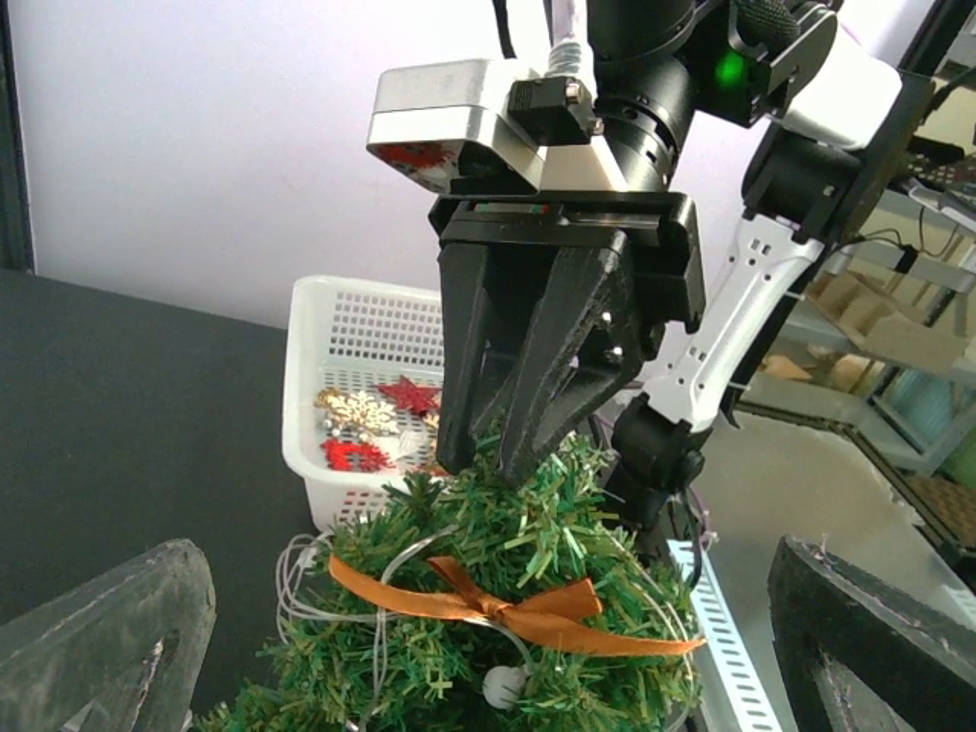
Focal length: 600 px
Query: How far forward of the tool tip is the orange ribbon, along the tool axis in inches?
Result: It's 3.0in.
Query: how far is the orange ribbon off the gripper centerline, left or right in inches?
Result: 0.7in to the right.
